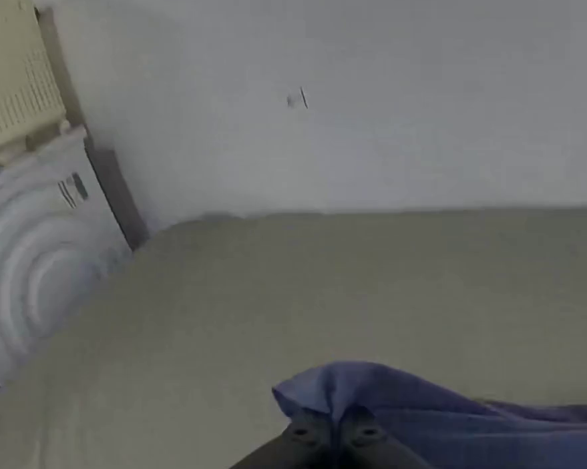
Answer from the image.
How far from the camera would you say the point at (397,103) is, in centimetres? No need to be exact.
Approx. 73 centimeters
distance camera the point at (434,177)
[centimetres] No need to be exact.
Approx. 77 centimeters
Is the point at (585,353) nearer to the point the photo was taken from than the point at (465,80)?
Yes
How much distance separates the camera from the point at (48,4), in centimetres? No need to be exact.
Approx. 89 centimeters
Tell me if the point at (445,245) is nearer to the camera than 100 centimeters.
Yes
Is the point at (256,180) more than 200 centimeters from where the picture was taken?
No
